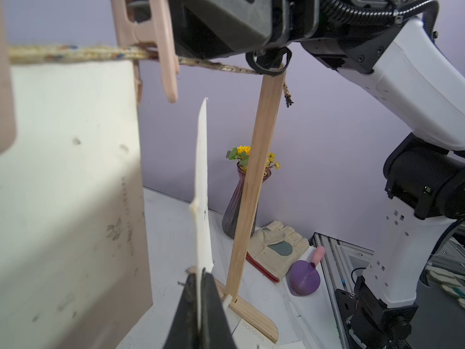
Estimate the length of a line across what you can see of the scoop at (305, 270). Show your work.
Physical size ≈ 7.5 cm
Opposite edges: (290, 268), (318, 272)
Size in pixels = √((318 - 290)² + (272 - 268)²) = 28 px
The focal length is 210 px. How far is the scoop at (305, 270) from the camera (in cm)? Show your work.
Distance = focal length · physical size / size in pixels = 210 · 7.5 / 28 = 56.2 cm
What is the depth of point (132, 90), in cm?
9.0
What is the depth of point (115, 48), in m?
0.08
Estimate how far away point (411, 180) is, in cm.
30.8
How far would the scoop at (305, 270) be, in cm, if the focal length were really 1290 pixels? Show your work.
Distance = focal length · physical size / size in pixels = 1290 · 7.5 / 28 = 345.5 cm
